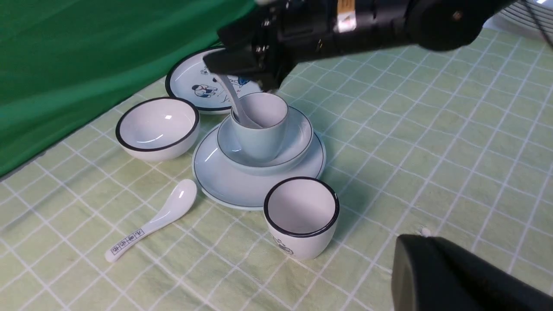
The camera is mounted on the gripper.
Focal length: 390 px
distance from the plain white spoon at x=181, y=199 to the black-rimmed cup at x=302, y=204: 15.8cm
distance from the bowl at x=158, y=125 to the plate at x=236, y=189: 16.6cm
gripper opening for the black-rimmed cup at x=302, y=204: 7.4cm
the bowl at x=158, y=125 physical width: 11.5cm
depth order the black-rimmed cup at x=302, y=204 vs the bowl at x=158, y=125 - farther: the bowl
the plate at x=236, y=189 depth: 50.3cm
